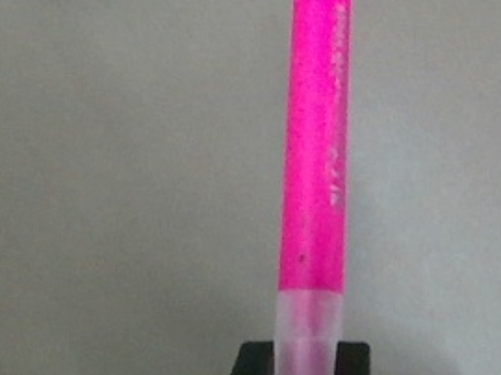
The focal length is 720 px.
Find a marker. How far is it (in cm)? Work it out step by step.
Position in the image: (320, 34)
Edge pixels: (284, 192), (345, 195)
Size in pixels = sqrt((345 - 284)**2 + (195 - 192)**2) = 61 px
True size ~ 1.3 cm
Depth = focal length * true size / size in pixels = 720 * 1.3 / 61 = 15.3 cm
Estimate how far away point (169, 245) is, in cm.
44.0
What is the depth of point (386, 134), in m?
0.446
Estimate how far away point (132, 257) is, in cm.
43.8
